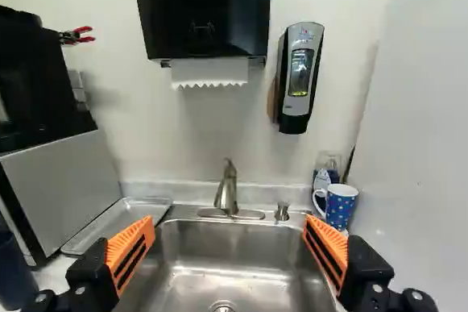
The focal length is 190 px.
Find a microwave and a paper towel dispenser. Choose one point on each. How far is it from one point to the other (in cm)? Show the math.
Microwave: pixel (41, 192), depth ≈ 49.9 cm
Paper towel dispenser: pixel (196, 15), depth ≈ 41.6 cm
Difference in the image plane ≈ 57.7 cm
Depth difference = 49.9 - 41.6 = 8.3 cm
Distance = sqrt(difference in the image plane^2 + depth difference^2) = sqrt(57.7^2 + 8.3^2) = 58.3 cm
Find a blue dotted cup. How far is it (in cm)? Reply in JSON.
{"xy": [341, 196], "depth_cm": 60.2}
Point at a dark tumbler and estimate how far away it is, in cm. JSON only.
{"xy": [18, 283], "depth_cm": 40.9}
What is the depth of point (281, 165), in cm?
76.6
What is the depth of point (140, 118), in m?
0.751
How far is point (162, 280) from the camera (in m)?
0.695
